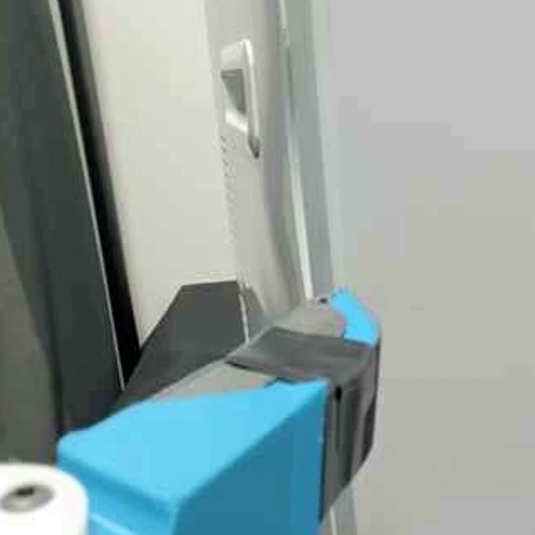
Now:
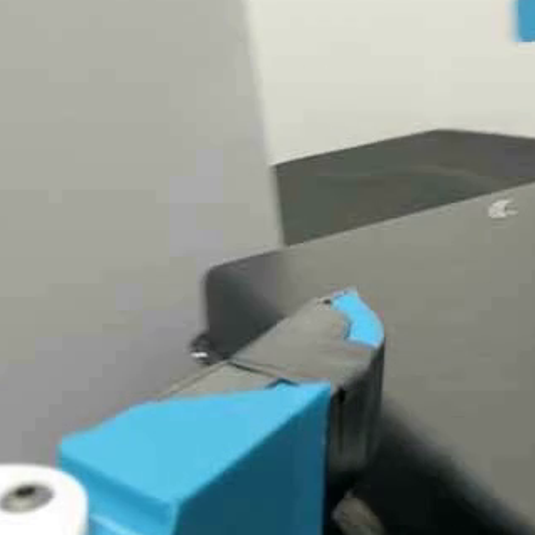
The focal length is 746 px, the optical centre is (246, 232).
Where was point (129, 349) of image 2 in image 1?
out of view
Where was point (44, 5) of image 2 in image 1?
out of view
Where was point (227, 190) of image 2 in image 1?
out of view
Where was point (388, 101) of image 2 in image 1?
out of view
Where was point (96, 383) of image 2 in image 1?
out of view
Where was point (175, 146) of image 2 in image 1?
out of view
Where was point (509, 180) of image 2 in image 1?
out of view
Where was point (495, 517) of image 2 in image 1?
out of view
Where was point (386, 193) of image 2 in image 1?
out of view
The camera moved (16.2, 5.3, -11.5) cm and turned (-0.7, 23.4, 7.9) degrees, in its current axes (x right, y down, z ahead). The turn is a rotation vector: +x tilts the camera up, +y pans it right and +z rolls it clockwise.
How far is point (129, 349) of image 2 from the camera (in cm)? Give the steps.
Same point in image 1: out of view, so can't triangulate
Depth ≈ 43.1 cm
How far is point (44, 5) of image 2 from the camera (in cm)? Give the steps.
Same point in image 1: out of view, so can't triangulate
Depth ≈ 38.2 cm
